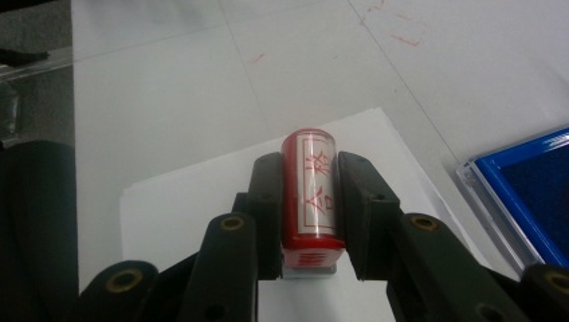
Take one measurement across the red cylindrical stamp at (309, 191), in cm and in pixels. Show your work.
Actual size ~ 4.5 cm
Edge pixels: (304, 129), (315, 265)
Size in pixels = sqrt((315 - 304)**2 + (265 - 129)**2) = 136 px
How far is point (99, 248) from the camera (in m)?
0.139
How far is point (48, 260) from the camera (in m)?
0.210
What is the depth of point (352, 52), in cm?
19.5
